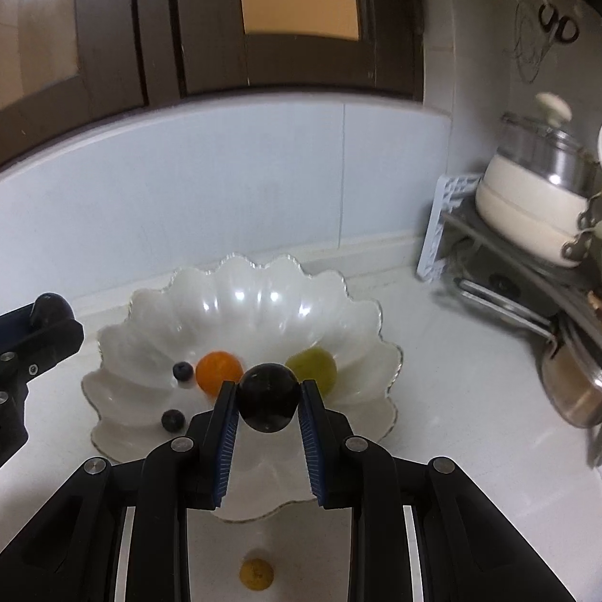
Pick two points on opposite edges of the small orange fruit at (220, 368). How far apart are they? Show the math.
True span ~ 4.5 cm
Opposite edges: (198, 386), (235, 357)
Apparent span = sqrt((235 - 198)**2 + (386 - 357)**2) = 47 px
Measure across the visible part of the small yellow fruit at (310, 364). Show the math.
True span ~ 4.3 cm
Opposite edges: (296, 354), (335, 381)
Apparent span = sqrt((335 - 296)**2 + (381 - 354)**2) = 47 px
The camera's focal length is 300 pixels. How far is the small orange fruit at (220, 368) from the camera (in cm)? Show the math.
Depth = focal length * true span / apparent span = 300 * 4.5 / 47 = 28.7 cm
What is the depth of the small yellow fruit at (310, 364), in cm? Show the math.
Depth = focal length * true span / apparent span = 300 * 4.3 / 47 = 27.4 cm
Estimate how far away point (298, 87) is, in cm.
29.8
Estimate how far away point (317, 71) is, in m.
0.286
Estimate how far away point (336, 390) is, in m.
0.268
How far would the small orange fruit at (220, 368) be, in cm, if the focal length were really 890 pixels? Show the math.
Depth = focal length * true span / apparent span = 890 * 4.5 / 47 = 85.2 cm
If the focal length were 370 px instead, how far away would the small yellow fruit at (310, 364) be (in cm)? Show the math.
Depth = focal length * true span / apparent span = 370 * 4.3 / 47 = 33.9 cm
